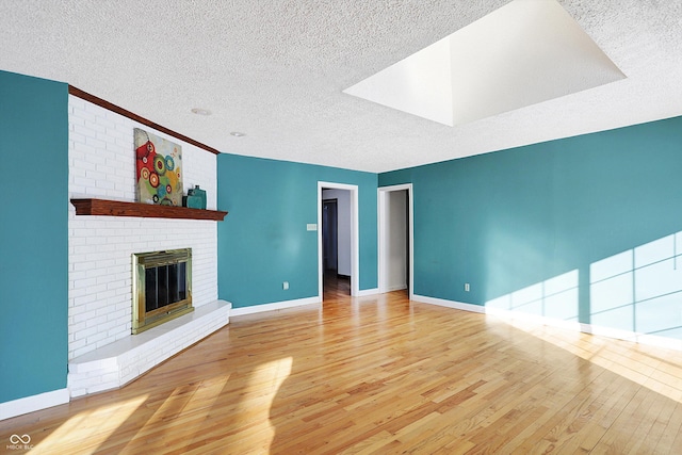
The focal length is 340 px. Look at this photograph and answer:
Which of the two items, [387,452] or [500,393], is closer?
[387,452]

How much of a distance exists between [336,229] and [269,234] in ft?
13.8

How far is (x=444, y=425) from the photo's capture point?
2258 mm

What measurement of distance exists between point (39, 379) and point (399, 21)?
3.44 m

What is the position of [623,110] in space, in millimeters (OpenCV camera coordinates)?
(2800, -1160, 3377)

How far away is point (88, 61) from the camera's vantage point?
91.4 inches

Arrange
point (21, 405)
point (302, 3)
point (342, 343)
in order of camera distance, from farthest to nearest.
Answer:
point (342, 343)
point (21, 405)
point (302, 3)

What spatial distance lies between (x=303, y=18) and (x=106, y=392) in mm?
3104

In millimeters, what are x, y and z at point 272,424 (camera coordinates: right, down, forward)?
(-457, 1310, 2268)

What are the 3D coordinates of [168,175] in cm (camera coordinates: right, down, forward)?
(-200, -61, 397)

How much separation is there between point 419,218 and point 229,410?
15.3 feet

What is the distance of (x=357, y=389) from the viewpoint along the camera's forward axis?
2.77 metres

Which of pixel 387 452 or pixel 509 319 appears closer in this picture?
pixel 387 452

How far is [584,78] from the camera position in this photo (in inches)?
110

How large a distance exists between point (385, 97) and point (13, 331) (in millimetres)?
3411

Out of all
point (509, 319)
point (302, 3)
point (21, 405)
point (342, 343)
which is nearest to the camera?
point (302, 3)

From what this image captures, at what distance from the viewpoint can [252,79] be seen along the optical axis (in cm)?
262

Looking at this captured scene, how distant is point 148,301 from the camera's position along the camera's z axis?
3.55 metres

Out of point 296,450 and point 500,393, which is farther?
point 500,393

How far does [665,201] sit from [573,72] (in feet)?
6.68

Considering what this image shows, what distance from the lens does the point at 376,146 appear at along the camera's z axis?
475cm

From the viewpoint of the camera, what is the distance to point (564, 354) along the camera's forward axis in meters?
3.54

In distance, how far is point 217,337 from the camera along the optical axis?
13.6 feet
